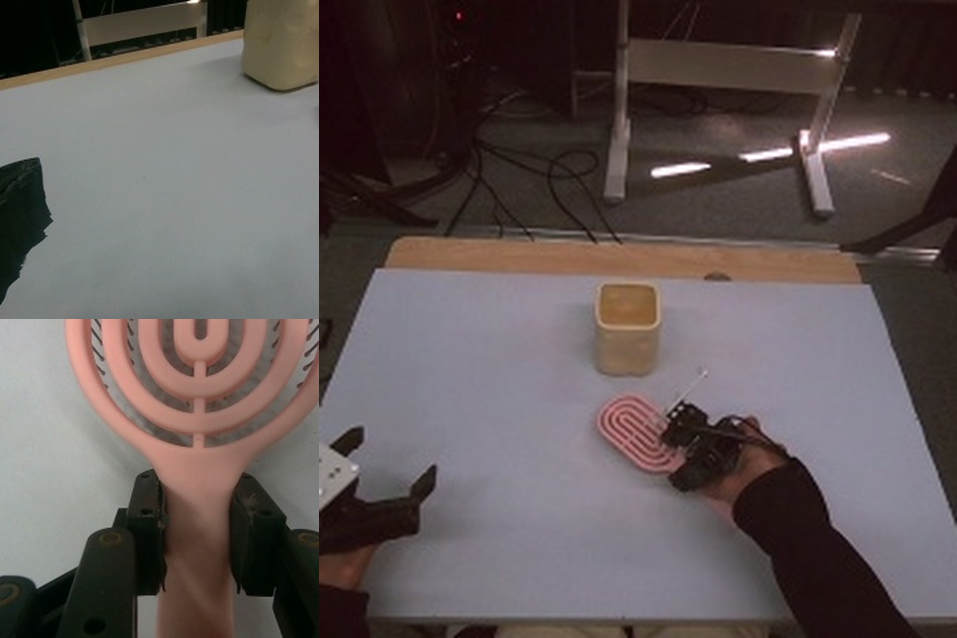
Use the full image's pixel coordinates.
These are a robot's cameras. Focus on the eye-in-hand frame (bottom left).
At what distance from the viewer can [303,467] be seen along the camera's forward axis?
10.5 cm

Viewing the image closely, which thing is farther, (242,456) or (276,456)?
(276,456)

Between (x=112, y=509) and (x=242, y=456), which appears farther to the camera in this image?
(x=112, y=509)

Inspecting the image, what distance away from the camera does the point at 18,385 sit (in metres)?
0.108

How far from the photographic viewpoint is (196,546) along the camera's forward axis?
0.248 ft

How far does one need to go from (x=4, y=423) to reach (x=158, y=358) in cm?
7.1

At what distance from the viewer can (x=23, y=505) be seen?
11.0 centimetres

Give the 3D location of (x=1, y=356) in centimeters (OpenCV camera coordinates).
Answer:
(-5.8, -4.5, 10.7)

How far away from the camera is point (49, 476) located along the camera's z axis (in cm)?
10.9

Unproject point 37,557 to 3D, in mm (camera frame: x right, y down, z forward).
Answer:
(-47, 30, 111)

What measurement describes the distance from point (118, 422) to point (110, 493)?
42mm

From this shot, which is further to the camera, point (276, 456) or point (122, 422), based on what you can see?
point (276, 456)

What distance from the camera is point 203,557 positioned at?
0.249ft

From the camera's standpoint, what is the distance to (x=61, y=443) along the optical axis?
10.8 cm

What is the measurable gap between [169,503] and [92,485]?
4.3 cm

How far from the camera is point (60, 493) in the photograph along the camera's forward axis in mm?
109
